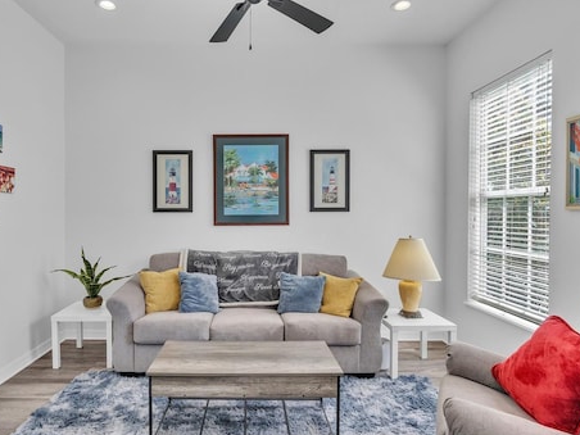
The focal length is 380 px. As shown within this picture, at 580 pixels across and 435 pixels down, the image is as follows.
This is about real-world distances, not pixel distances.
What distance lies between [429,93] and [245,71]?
1850 mm

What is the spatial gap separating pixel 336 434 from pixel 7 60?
11.4 feet

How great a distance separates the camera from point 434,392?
111 inches

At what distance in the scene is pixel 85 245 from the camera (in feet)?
12.0

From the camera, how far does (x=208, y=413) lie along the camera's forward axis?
2.34 metres

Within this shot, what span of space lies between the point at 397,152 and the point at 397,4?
4.42ft

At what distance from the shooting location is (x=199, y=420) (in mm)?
2268

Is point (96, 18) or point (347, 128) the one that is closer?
point (96, 18)

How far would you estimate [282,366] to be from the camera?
2124mm

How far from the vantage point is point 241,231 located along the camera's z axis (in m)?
3.83

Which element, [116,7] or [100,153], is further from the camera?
[100,153]

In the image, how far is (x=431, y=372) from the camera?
319 cm

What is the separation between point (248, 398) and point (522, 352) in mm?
1314

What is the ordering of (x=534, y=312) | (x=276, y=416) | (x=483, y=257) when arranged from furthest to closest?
(x=483, y=257) > (x=534, y=312) > (x=276, y=416)

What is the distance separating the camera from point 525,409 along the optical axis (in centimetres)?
165

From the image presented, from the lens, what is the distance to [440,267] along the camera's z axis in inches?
160

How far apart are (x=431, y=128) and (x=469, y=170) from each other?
23.7 inches

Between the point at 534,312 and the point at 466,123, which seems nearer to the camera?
the point at 534,312

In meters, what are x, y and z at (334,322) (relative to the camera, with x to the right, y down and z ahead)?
(0.32, 0.80, 2.97)

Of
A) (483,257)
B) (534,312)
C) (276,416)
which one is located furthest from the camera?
(483,257)

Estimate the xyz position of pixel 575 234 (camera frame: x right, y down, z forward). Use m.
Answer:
(1.71, 0.10, 2.53)

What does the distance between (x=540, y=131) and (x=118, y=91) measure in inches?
141

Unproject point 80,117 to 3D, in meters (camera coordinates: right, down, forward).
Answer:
(-2.11, -1.00, 3.63)
